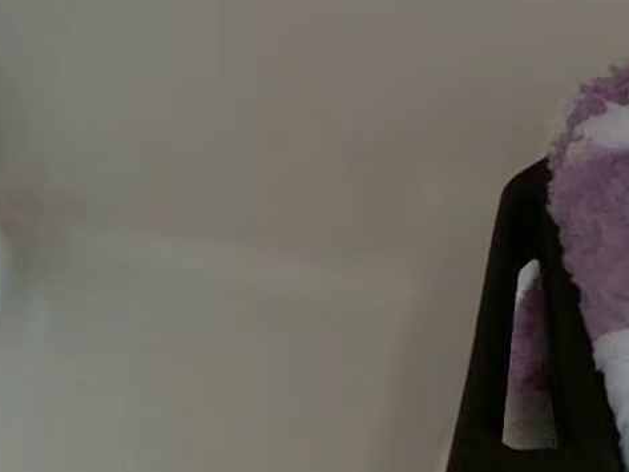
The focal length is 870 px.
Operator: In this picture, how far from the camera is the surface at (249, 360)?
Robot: around 289 mm
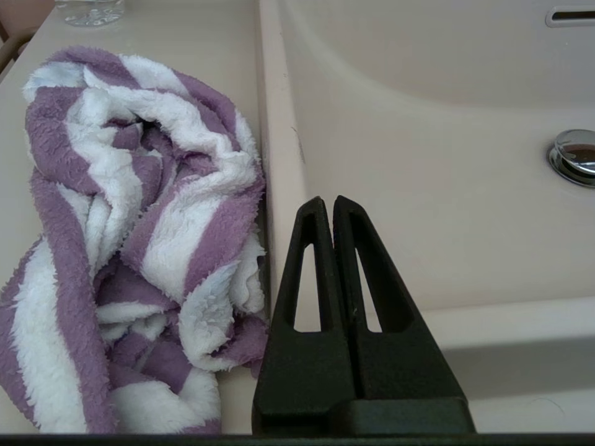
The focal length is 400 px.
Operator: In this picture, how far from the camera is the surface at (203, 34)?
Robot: around 412 mm
